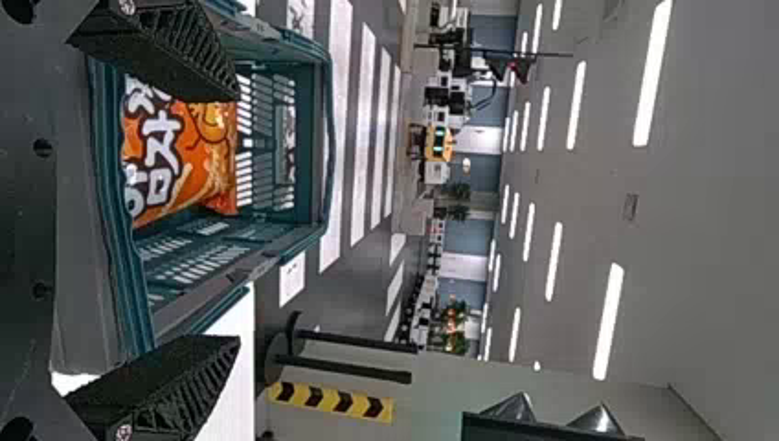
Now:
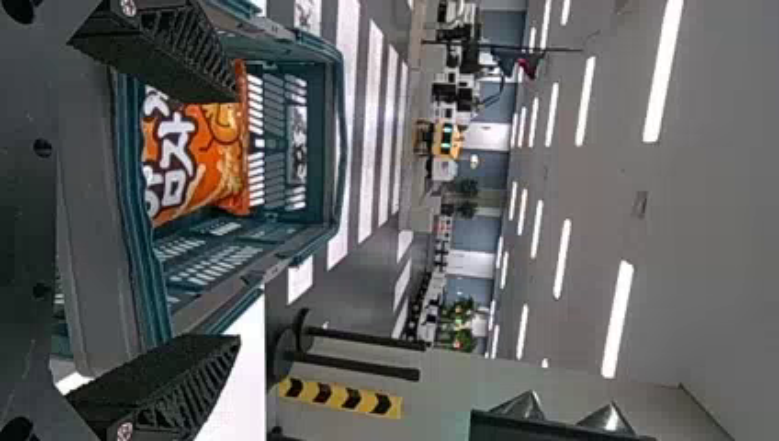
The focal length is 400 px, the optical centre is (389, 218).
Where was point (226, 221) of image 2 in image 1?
[214, 221]
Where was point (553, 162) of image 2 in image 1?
[545, 166]
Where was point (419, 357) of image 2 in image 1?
[412, 360]
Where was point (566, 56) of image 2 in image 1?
[558, 60]
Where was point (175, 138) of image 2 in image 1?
[160, 136]
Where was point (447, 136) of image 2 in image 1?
[439, 140]
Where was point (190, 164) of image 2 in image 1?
[176, 162]
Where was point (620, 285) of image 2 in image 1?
[610, 288]
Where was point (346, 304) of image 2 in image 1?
[338, 307]
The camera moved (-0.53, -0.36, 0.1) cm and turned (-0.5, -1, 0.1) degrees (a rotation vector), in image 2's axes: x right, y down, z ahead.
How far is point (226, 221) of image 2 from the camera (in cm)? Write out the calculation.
Same point in image 1: (214, 221)
Lens distortion: small
Without the rotation = (214, 221) rotated by (0.5, 1, -0.1) degrees = (222, 218)
Parallax in x = 222 - 226 = -4 px, too small to triangulate
Depth by eye ≈ 45.9 cm
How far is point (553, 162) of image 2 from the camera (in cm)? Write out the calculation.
Same point in image 1: (545, 166)
Lens distortion: small
Without the rotation = (545, 166) rotated by (0.5, 1, -0.1) degrees = (553, 162)
Parallax in x = 553 - 553 = 0 px, too small to triangulate
Depth by eye ≈ 753.5 cm
